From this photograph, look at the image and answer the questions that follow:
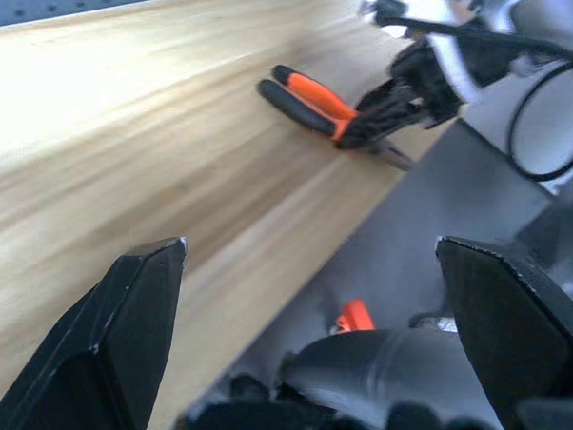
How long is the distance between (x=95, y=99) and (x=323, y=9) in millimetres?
332

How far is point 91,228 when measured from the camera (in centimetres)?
21.8

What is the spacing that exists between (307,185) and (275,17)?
23.8 cm

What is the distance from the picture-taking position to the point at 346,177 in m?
0.323

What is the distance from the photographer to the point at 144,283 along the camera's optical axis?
0.246 feet

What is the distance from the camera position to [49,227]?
209 mm

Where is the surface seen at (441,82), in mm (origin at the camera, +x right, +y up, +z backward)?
(108, 92, -262)

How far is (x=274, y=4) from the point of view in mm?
441

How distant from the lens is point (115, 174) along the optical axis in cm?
24.3

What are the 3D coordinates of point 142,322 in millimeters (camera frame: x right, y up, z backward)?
(-29, -21, -73)

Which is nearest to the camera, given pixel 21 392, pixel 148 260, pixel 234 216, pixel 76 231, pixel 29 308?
pixel 21 392

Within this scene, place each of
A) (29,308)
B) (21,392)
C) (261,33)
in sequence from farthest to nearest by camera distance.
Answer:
1. (261,33)
2. (29,308)
3. (21,392)

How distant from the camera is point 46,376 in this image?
55mm

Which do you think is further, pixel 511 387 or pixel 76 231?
pixel 76 231

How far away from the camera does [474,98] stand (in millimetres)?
255

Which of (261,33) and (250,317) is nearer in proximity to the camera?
(250,317)

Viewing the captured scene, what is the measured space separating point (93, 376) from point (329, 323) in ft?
3.216

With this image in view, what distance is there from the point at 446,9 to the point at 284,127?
14.7cm

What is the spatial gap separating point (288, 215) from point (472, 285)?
0.639ft

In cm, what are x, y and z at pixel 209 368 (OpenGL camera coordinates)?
(-4.2, -8.4, -20.2)

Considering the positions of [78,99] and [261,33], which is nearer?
[78,99]

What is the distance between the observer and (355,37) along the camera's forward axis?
47.1 cm

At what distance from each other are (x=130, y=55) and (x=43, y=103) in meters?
0.086
